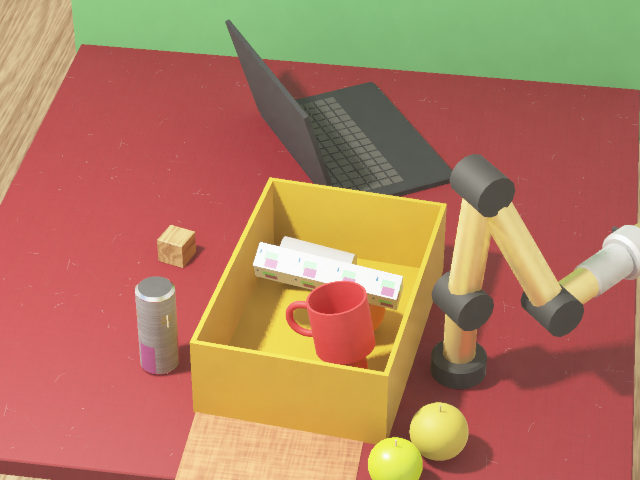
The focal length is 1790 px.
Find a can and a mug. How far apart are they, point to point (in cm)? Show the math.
Can: at (157, 325), depth ~ 236.5 cm
Mug: at (337, 322), depth ~ 230.1 cm
Offset in the image plane ~ 23.7 cm
Depth offset = 236.5 - 230.1 = 6.4 cm
Distance = sqrt(offset in the image plane**2 + depth offset**2) = sqrt(23.7**2 + 6.4**2) = 24.5 cm
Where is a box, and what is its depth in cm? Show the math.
Location: (325, 273)
Edges: (255, 258), (401, 293)
Size in pixels = sqrt((401 - 255)**2 + (293 - 258)**2) = 150 px
Real size ~ 20.2 cm
Depth = focal length * real size / size in pixels = 1790 * 20.2 / 150 = 241.1 cm
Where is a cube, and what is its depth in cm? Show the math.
Location: (176, 246)
Edges: (171, 264), (181, 228)
Size in pixels = sqrt((181 - 171)**2 + (264 - 228)**2) = 37 px
Real size ~ 5.5 cm
Depth = focal length * real size / size in pixels = 1790 * 5.5 / 37 = 266.1 cm
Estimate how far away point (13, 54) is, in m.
4.704
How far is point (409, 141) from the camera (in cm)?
285.3
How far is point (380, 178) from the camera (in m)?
2.769
